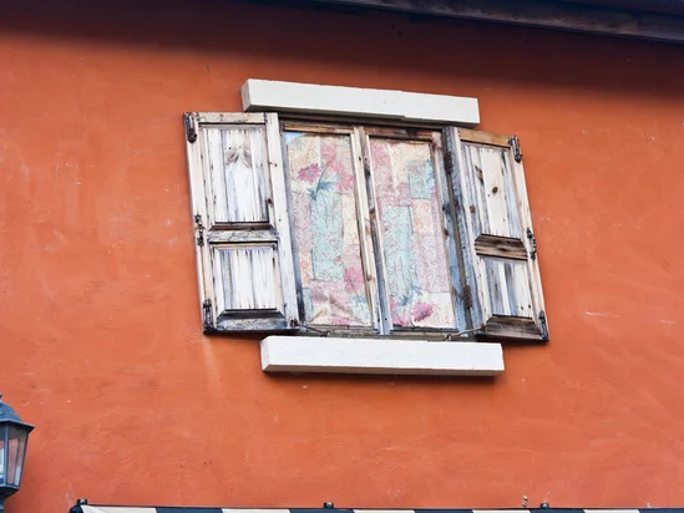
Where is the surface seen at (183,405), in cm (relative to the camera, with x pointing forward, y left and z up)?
(781, 76, -72)

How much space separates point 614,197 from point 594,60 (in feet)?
2.94

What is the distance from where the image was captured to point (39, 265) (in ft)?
25.6

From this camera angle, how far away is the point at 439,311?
338 inches

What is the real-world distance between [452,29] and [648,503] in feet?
9.52

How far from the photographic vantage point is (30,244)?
7.83 m

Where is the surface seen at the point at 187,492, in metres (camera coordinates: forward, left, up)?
(7.65, 0.73, -1.12)

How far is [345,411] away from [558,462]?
4.04 feet

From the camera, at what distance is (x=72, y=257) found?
7.90 m

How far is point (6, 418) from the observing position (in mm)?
7003

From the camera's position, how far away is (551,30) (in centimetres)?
957

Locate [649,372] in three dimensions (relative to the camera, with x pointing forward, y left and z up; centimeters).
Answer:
(900, -171, -65)

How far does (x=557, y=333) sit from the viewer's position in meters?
8.86

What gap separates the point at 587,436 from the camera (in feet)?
28.4

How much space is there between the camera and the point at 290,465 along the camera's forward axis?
7.91 meters

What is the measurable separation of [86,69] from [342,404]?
2.16 meters

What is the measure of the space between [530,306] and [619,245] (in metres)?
0.84

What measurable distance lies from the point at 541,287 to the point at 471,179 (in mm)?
702
